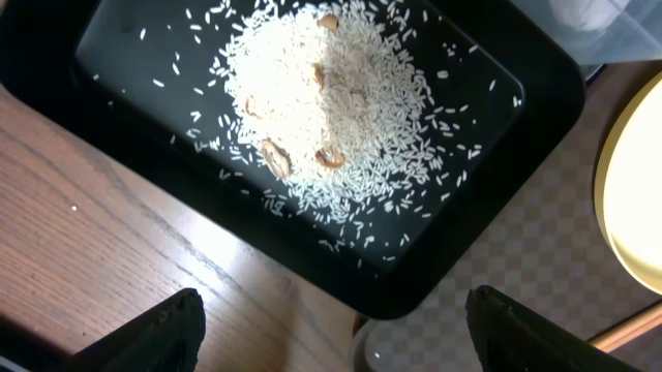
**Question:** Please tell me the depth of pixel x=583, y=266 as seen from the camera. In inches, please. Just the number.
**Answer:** 9.9

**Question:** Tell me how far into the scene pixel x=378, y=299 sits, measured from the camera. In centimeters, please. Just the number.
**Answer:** 22.6

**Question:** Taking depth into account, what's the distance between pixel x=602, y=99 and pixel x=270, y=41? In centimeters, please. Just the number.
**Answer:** 21.9

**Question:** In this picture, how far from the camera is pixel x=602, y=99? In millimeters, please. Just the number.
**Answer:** 220

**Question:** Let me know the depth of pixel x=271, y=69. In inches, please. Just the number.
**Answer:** 8.1

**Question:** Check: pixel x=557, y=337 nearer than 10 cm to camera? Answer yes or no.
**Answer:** yes

